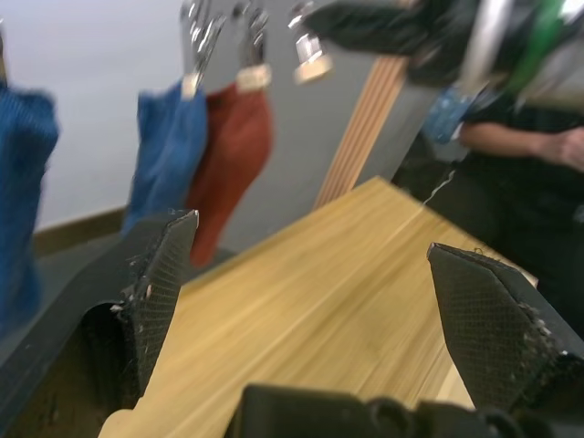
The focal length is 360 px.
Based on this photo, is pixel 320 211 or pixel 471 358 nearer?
pixel 471 358

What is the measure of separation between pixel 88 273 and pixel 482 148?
99.9cm

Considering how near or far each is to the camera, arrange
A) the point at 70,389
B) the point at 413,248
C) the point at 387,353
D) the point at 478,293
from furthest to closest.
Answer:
the point at 413,248
the point at 387,353
the point at 478,293
the point at 70,389

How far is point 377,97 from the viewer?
1.745ft

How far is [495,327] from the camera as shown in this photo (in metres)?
0.074

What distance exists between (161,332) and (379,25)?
0.217m

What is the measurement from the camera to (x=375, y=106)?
1.781 ft

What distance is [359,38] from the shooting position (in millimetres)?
224

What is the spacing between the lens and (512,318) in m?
0.069

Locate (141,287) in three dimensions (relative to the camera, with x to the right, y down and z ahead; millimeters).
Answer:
(-26, 13, 64)

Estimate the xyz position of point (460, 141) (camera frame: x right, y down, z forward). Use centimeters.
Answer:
(45.0, -19.5, 92.5)

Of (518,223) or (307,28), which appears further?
(518,223)

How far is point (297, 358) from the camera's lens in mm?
370

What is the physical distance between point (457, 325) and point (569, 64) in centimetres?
21.1

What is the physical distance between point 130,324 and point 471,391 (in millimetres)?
76

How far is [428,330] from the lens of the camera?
0.426 m

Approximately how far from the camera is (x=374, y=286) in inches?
18.47

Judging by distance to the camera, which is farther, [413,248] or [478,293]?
[413,248]

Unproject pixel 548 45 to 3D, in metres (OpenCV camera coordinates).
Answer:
(0.153, -0.100, 0.205)

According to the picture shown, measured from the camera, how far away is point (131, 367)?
0.213ft

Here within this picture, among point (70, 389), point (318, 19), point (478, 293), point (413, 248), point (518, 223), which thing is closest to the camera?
point (70, 389)

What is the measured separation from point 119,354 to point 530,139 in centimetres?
100.0
